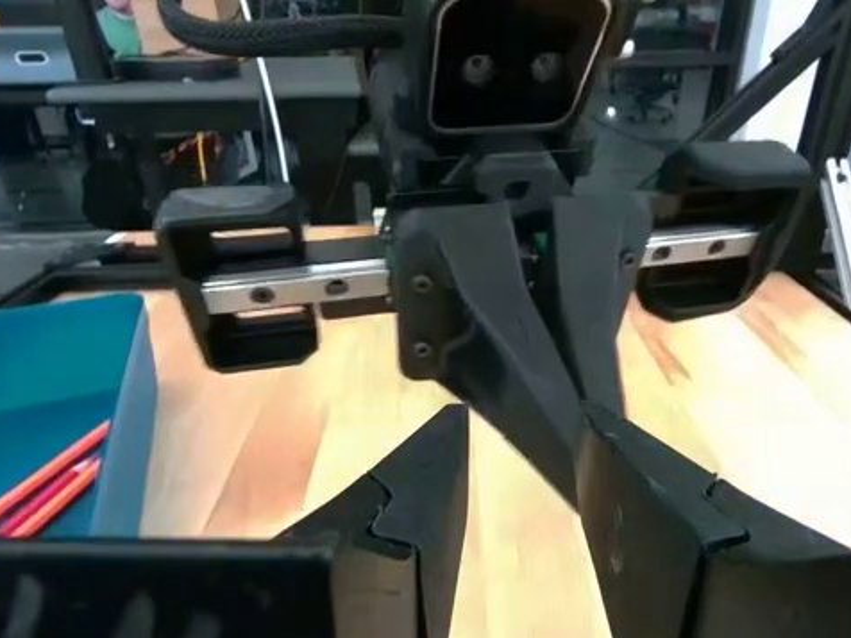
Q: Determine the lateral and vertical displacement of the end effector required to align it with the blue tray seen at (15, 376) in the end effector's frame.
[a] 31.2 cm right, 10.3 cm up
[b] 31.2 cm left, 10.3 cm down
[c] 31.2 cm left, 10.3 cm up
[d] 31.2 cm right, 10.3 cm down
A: [b] 31.2 cm left, 10.3 cm down
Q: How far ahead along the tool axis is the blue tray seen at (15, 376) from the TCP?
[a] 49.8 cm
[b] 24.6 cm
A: [b] 24.6 cm
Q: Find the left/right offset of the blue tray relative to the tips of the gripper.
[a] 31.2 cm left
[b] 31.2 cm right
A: [a] 31.2 cm left
